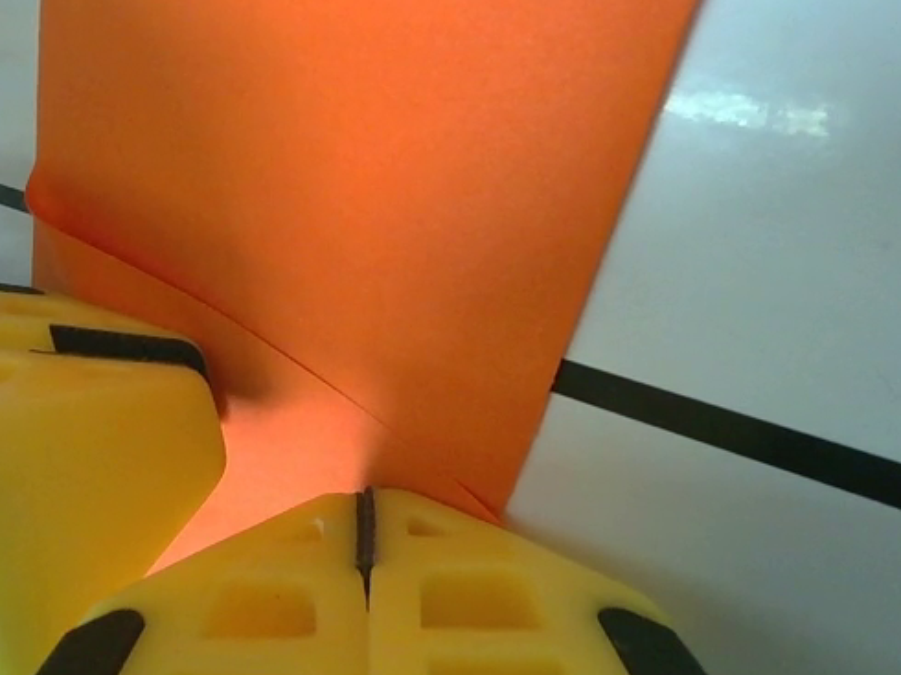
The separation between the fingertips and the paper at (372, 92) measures 2.2 in.
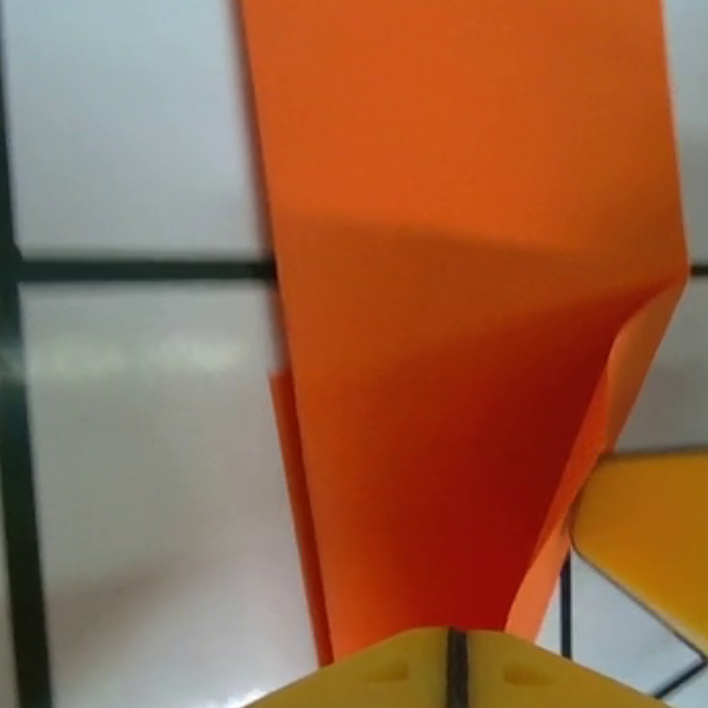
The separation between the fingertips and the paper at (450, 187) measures 3.0 in.
